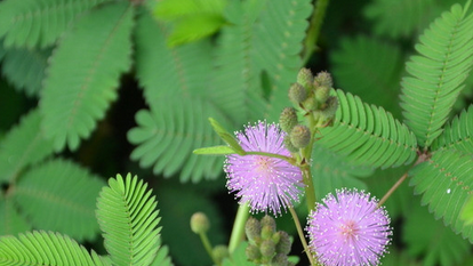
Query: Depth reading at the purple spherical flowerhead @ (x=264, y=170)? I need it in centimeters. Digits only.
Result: 23.6
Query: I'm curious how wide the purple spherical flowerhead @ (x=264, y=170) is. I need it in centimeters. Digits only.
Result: 2.0
